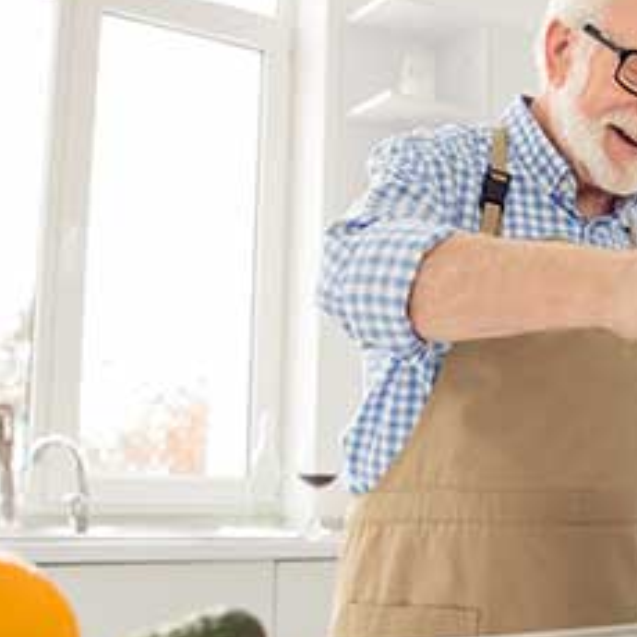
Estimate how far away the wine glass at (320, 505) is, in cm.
276.2
